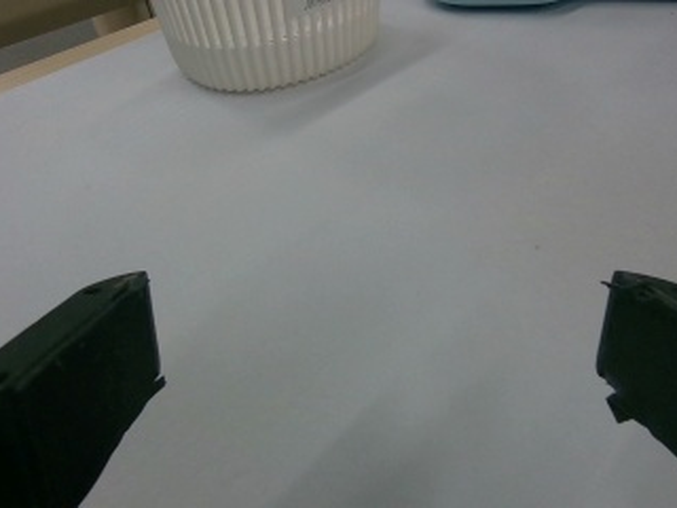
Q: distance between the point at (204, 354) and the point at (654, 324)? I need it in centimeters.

13.8

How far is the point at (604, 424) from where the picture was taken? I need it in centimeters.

13.9

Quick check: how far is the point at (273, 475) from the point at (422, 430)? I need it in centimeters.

4.7

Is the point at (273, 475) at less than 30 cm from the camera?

Yep.

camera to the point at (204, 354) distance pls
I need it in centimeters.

16.6

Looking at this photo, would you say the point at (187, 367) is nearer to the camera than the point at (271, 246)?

Yep.

